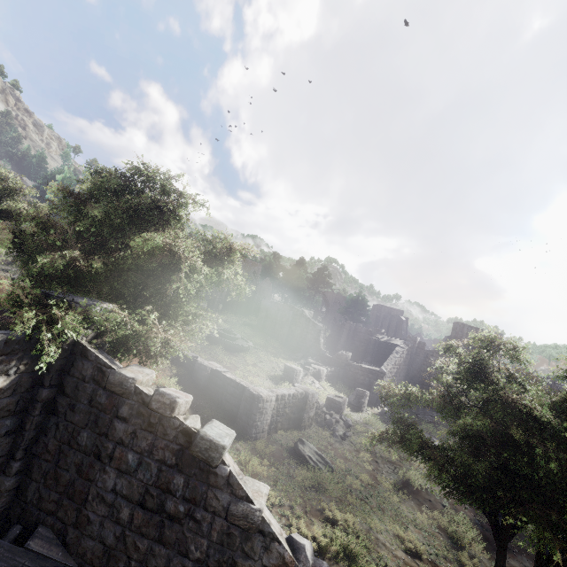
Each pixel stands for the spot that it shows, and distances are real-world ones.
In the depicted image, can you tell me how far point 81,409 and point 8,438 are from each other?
60.3 inches

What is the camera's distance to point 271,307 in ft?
142

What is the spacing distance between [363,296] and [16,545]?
48666mm

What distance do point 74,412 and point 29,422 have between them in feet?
3.01

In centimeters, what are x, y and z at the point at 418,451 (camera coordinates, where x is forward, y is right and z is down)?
(1075, 512, 637)

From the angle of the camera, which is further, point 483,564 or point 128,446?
point 483,564

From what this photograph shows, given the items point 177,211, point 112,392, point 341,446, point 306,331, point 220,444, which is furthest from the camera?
point 306,331

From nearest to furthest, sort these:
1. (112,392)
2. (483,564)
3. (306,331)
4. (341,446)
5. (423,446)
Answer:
(112,392) < (423,446) < (483,564) < (341,446) < (306,331)

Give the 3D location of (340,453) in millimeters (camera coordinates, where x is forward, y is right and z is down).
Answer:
(17750, 3578, 10622)

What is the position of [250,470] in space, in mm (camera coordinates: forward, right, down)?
(12734, -1492, 8417)

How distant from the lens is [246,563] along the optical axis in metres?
5.57

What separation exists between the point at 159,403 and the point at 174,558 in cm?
301

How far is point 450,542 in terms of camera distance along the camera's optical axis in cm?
1320

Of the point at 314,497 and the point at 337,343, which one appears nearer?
the point at 314,497

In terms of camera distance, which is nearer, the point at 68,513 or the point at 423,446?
the point at 68,513

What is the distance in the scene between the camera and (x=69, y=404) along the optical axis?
6609 mm

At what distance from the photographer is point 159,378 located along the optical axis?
17.2m

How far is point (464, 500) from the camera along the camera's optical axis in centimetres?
899

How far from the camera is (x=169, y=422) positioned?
20.4 ft

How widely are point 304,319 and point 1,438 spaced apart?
1348 inches

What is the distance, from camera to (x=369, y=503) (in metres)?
14.0

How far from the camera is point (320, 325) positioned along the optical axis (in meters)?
37.5

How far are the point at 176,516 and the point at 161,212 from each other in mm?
8303
